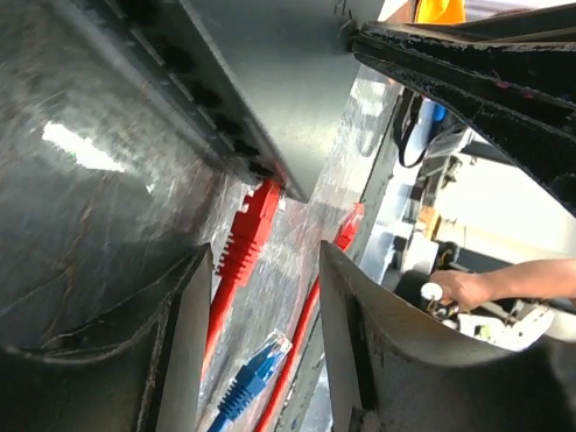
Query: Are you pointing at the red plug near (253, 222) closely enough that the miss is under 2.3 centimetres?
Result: Yes
